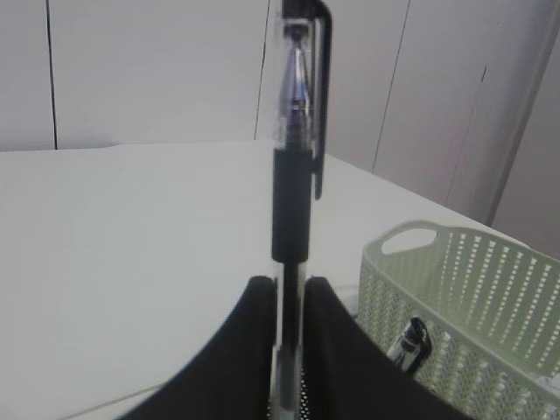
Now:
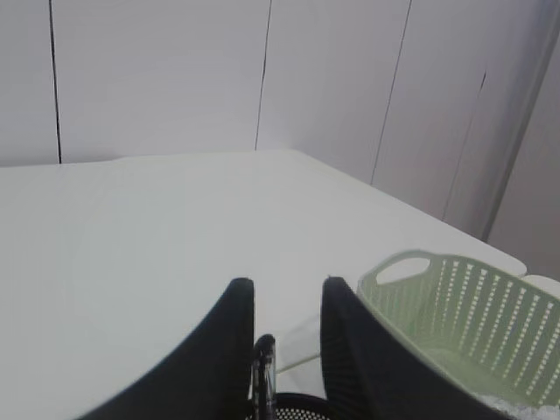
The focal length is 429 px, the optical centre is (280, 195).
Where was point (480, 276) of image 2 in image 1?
[488, 248]
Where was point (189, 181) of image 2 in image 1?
[187, 167]
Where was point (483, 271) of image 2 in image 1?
[491, 243]
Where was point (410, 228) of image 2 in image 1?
[413, 213]
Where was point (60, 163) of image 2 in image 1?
[56, 148]
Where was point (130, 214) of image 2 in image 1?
[128, 196]
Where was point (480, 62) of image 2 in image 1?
[480, 55]
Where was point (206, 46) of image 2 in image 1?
[204, 32]
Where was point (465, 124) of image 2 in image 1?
[465, 118]
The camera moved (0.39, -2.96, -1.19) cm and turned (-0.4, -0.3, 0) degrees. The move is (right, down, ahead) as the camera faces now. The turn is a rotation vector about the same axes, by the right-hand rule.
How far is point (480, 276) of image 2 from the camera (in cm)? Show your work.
In image 1: (488, 248)
Lens distortion: small
Corrected for the turn = (488, 248) rotated by (0.4, 0.3, 0) degrees = (491, 245)
Shift in y = 245 - 276 = -31 px
Pixels from centre = 245 - 195 = 50 px
Depth = (focal length * move down - pixels from centre * move ahead) / shift = (429 * (-2.96) - 50 * (-1.19)) / (-31) = (-1269.84 - (-59.5)) / (-31) = -1210.34 / (-31) = 39.0 cm
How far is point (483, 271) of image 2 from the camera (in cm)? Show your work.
In image 1: (491, 243)
Lens distortion: small
Corrected for the turn = (491, 243) rotated by (0.4, 0.3, 0) degrees = (494, 240)
Shift in y = 240 - 271 = -31 px
Pixels from centre = 240 - 195 = 45 px
Depth = (focal length * move down - pixels from centre * move ahead) / shift = (429 * (-2.96) - 45 * (-1.19)) / (-31) = (-1269.84 - (-53.55)) / (-31) = -1216.29 / (-31) = 39.2 cm
